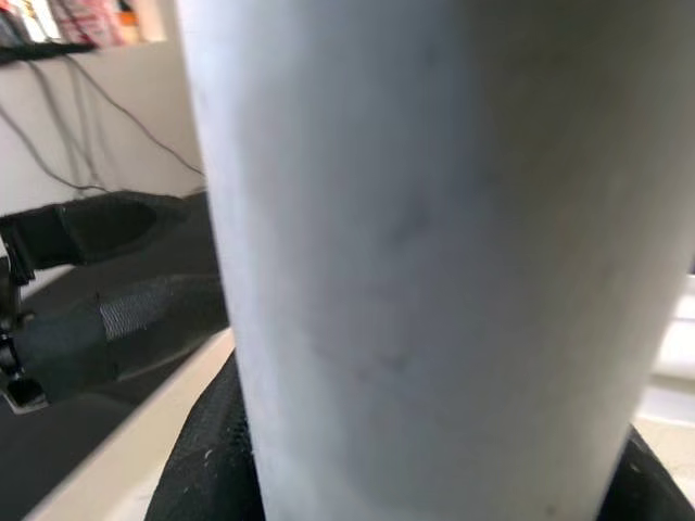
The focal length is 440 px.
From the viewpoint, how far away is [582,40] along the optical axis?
0.04 meters

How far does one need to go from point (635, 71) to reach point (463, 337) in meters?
0.03

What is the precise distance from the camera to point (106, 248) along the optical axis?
0.696 ft

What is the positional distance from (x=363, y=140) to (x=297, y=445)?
1.70 inches

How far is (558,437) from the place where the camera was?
0.189 ft

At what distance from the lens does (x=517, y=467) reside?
0.06 metres

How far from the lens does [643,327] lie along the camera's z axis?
0.06 meters

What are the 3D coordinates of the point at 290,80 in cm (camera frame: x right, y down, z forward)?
(-0.6, -1.8, 4.4)

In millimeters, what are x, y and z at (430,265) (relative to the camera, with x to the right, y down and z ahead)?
(9, 1, 47)

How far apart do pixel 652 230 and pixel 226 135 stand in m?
0.05

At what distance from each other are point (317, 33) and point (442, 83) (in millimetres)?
13

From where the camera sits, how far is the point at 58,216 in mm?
204

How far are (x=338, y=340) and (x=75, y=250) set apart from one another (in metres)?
0.20

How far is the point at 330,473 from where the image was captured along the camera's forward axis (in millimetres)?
61

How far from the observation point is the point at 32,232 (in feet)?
0.65

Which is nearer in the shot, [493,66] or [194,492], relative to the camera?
[493,66]

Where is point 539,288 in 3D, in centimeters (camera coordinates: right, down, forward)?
(2.1, 0.4, 4.8)

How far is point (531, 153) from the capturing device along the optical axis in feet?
0.14

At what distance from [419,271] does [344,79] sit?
2.1 cm
